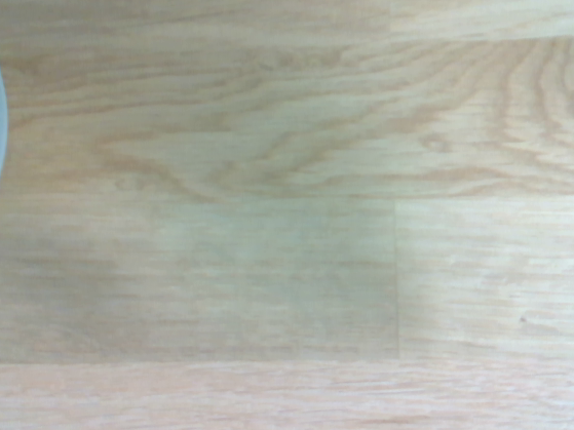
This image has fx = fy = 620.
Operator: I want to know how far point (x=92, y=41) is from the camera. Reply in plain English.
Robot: The camera is 212mm from point (x=92, y=41).
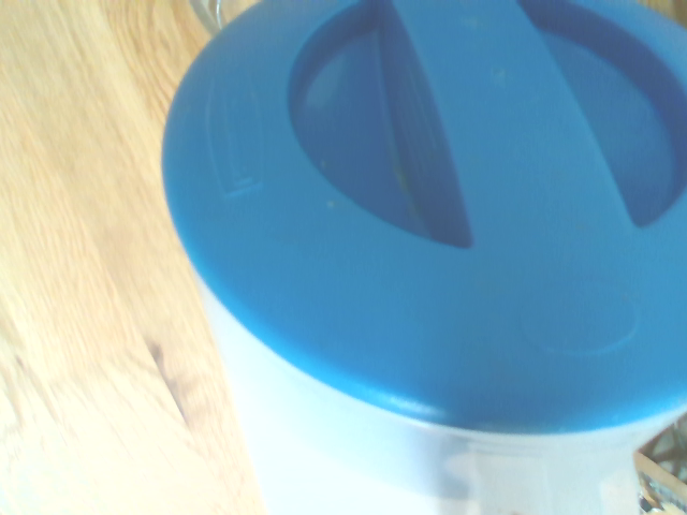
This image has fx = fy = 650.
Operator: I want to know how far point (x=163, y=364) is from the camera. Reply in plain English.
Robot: The camera is 368mm from point (x=163, y=364).
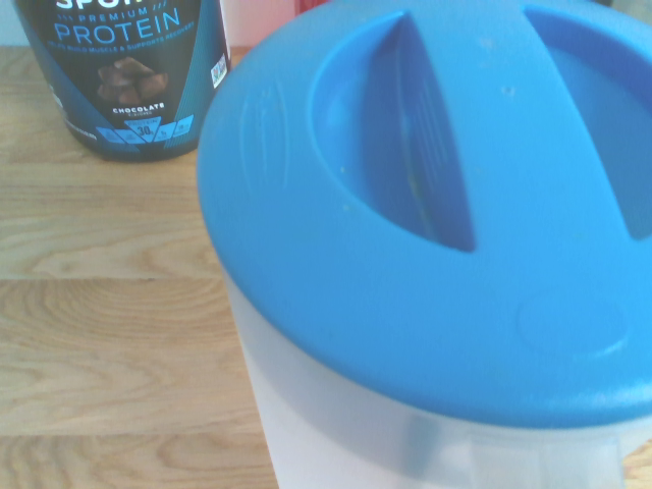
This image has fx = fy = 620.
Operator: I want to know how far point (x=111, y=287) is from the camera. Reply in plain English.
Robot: The camera is 389mm from point (x=111, y=287).
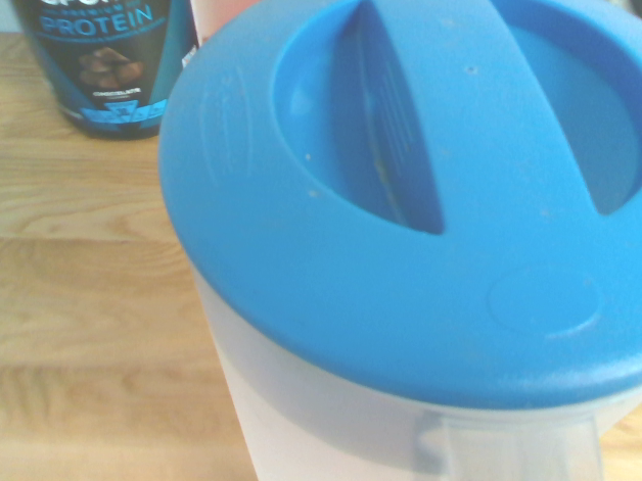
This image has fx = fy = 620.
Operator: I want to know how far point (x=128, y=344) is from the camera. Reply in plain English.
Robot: The camera is 408mm from point (x=128, y=344).
